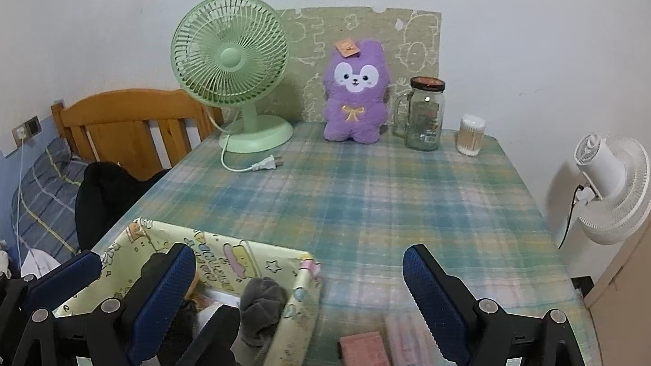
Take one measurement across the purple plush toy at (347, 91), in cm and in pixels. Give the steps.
Real span ≈ 12.3 cm
Edges: (326, 91), (385, 91)
Span in pixels = 385 − 326 = 59 px
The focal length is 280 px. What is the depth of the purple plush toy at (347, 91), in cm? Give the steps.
Depth = focal length × real span ÷ span in pixels = 280 × 12.3 ÷ 59 = 58.4 cm
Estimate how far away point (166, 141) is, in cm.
84.1
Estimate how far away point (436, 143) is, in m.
0.53
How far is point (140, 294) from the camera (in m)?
0.07
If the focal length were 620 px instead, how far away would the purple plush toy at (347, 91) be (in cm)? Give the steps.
Depth = focal length × real span ÷ span in pixels = 620 × 12.3 ÷ 59 = 129.3 cm
